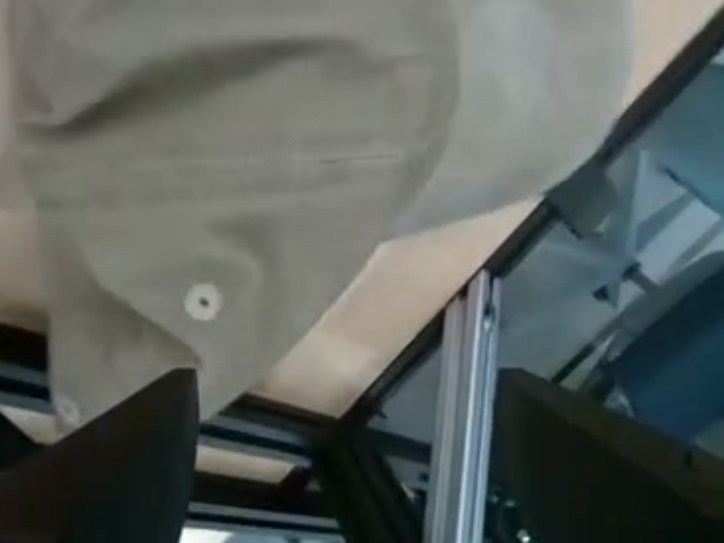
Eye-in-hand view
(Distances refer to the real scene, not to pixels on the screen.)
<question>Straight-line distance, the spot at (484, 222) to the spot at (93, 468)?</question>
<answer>approx. 268 millimeters</answer>
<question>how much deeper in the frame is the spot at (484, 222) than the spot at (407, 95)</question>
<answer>approx. 144 millimeters</answer>
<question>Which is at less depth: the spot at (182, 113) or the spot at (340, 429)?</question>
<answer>the spot at (182, 113)</answer>
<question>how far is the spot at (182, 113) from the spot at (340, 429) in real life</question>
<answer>approx. 218 millimeters</answer>
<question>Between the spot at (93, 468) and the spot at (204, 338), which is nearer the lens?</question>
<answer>the spot at (93, 468)</answer>
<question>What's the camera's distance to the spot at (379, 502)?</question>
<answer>approx. 300 millimeters</answer>
